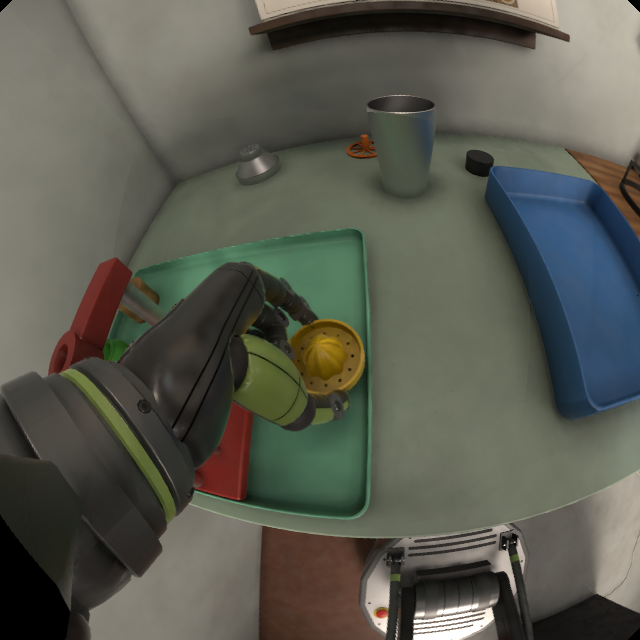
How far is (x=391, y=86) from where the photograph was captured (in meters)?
0.334

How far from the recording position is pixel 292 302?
188mm

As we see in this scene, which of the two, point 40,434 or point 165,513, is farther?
point 165,513

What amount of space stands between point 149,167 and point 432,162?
570 mm

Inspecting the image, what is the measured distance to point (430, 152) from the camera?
0.836 ft

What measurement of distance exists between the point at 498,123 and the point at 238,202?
1.746ft

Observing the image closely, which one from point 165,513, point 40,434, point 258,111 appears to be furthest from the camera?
point 258,111

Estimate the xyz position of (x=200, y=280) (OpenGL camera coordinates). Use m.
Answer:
(-0.156, 0.052, -0.323)

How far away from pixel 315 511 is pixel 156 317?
0.607 feet

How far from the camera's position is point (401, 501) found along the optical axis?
0.545 ft

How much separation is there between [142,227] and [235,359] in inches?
20.84

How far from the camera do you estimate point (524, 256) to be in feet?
0.690

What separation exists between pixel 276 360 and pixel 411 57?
1.701 ft

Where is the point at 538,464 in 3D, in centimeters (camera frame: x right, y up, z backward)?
(18.1, -12.0, -14.6)

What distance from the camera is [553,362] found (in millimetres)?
168

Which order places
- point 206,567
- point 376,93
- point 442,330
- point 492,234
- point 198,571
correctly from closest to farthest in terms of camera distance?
point 442,330 < point 492,234 < point 376,93 < point 198,571 < point 206,567

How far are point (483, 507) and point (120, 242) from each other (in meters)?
0.634

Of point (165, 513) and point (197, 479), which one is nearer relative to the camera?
point (165, 513)

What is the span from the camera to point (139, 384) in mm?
62

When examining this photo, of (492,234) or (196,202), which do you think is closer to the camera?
(492,234)

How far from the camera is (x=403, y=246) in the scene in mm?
279

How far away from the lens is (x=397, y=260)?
272 mm

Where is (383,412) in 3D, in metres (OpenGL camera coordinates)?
(0.052, -0.075, -0.204)
